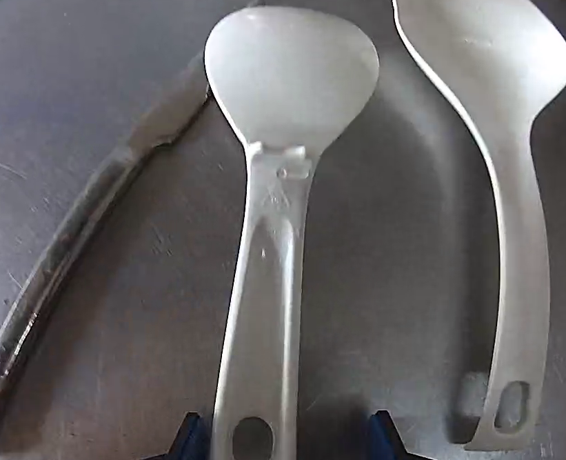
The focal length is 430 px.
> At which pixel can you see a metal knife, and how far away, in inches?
(57, 257), 4.9 in
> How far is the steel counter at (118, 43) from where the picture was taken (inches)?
around 6.6 in
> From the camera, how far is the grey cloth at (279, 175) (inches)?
not in the image
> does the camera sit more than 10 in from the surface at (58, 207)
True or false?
false
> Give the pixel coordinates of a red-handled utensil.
no red-handled utensil in view
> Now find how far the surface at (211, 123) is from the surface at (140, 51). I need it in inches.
around 2.2 in
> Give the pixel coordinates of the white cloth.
not in the image
